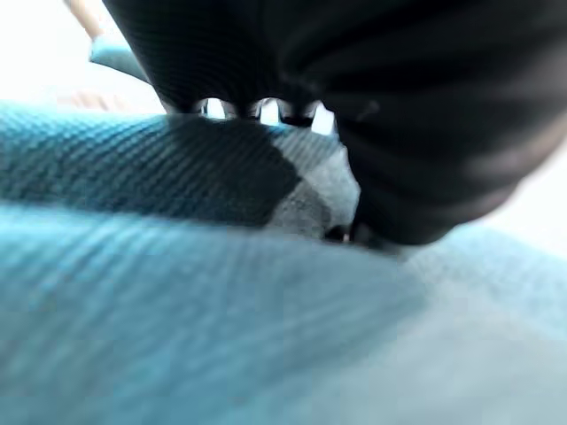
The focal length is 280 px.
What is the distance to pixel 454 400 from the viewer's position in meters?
0.06

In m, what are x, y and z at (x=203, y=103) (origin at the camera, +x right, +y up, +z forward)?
(-0.031, 0.044, 0.098)

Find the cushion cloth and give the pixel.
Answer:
[222,309]

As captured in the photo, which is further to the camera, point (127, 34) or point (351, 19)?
point (127, 34)

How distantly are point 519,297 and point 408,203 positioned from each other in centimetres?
3.1

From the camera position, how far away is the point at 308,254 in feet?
0.24

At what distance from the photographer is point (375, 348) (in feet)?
0.19

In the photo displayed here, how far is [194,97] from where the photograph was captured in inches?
3.66

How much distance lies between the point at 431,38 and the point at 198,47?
0.190ft

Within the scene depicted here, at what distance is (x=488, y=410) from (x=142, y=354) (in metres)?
0.07

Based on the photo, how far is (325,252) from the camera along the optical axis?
2.90 inches

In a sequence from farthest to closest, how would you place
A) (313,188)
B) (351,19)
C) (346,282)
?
(313,188), (346,282), (351,19)

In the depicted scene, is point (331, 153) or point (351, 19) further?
point (331, 153)

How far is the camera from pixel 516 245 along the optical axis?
95 millimetres

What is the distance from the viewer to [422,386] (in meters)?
0.06

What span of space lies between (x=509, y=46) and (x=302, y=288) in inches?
2.21

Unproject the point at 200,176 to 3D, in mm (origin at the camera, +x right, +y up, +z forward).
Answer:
(-25, 14, 77)

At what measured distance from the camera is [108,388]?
0.04 meters
